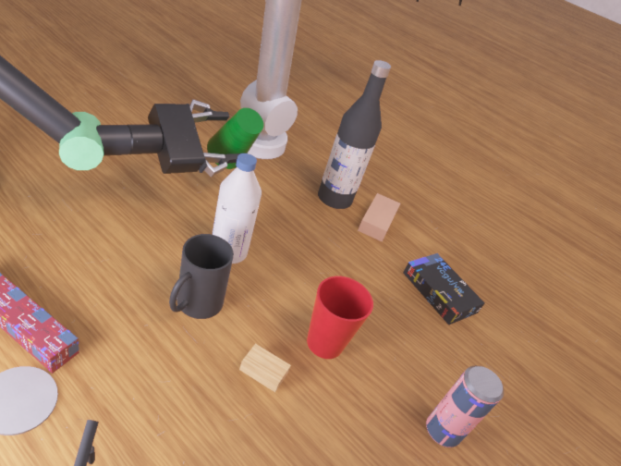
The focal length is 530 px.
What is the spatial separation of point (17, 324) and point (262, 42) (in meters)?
0.67

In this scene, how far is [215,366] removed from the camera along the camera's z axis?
2.524 feet

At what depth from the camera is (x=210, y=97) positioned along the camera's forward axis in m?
1.31

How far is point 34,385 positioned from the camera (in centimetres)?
67.5

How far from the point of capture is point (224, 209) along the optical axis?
849 mm

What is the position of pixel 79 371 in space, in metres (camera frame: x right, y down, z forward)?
(-0.316, 0.189, 0.709)

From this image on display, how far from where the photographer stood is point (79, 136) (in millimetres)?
754

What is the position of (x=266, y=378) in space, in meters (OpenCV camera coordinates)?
(-0.063, 0.206, 0.756)

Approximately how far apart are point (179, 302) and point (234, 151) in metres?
0.29

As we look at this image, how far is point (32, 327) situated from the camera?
0.70 m

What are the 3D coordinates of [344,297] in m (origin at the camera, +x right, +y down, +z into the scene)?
(0.050, 0.098, 0.826)

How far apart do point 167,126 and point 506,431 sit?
704 mm

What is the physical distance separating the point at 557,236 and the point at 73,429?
3.432ft

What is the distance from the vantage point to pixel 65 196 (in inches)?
37.05

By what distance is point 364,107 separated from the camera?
97.3 cm

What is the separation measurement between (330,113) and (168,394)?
890mm

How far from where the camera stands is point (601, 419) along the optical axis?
2.888 ft
